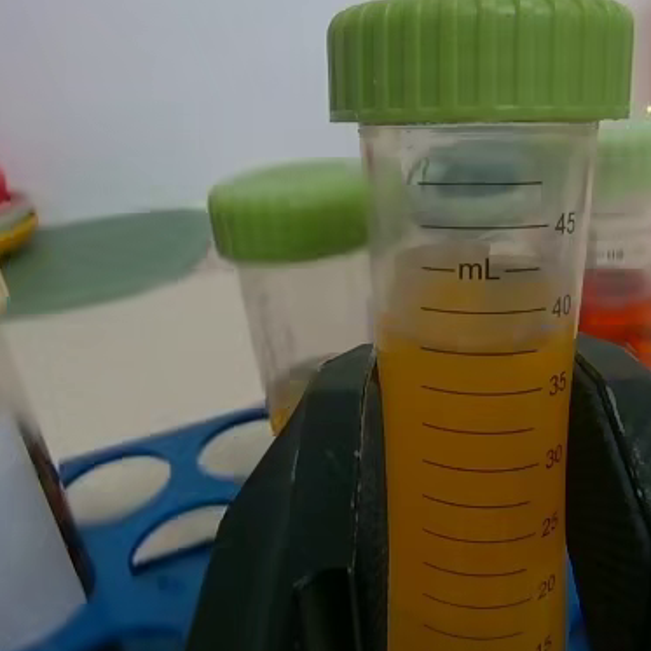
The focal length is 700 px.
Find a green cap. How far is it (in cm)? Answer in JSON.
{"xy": [449, 56], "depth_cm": 6.8}
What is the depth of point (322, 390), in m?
0.082
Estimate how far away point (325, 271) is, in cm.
12.7
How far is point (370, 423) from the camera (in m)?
0.080
